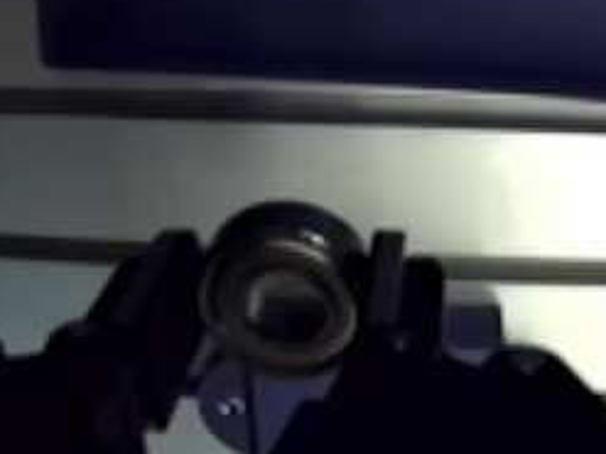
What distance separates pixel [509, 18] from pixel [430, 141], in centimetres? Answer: 4.3 centimetres
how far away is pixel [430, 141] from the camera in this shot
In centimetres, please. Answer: 26.4 centimetres
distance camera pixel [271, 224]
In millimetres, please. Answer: 176 millimetres
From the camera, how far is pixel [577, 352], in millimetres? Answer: 289 millimetres
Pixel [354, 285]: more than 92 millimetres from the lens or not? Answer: yes
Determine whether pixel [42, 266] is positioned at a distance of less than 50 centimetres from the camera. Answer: yes
